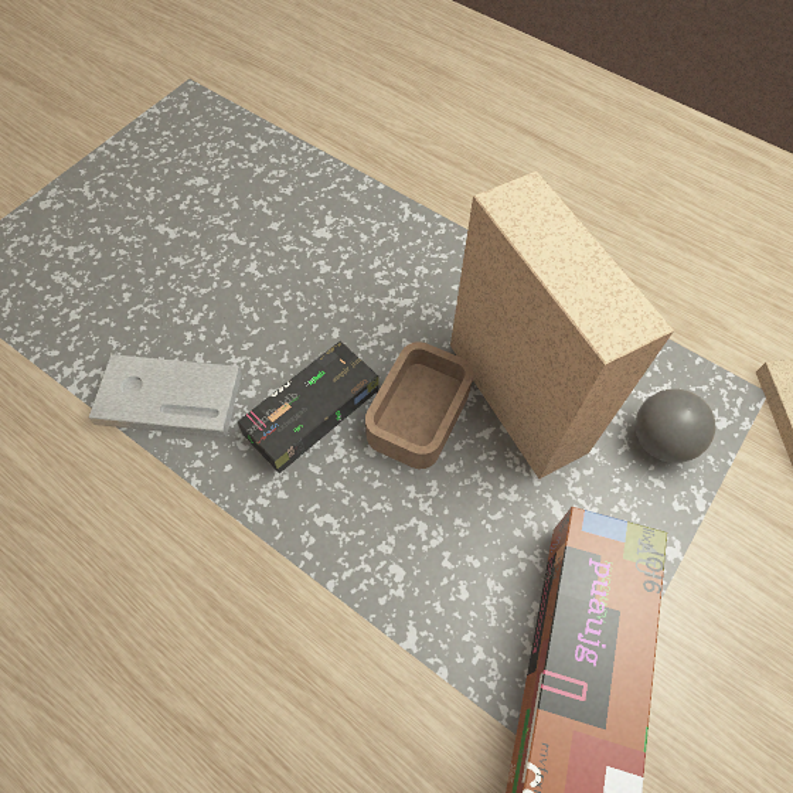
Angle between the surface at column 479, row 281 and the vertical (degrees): 0°
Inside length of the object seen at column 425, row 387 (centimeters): 6.6 cm
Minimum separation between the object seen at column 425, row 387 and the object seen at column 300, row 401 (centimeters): 0.6 cm
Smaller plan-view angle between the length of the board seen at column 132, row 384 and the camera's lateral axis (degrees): 6°
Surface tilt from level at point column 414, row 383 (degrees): 0°
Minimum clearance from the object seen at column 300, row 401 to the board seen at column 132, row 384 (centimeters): 1.1 cm
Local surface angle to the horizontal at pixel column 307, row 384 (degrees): 0°
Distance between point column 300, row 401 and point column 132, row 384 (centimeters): 12.2 cm
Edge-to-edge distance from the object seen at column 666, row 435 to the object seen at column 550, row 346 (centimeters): 2.7 cm
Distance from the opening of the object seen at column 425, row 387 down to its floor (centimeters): 2.0 cm
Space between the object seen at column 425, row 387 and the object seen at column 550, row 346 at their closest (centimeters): 0.5 cm
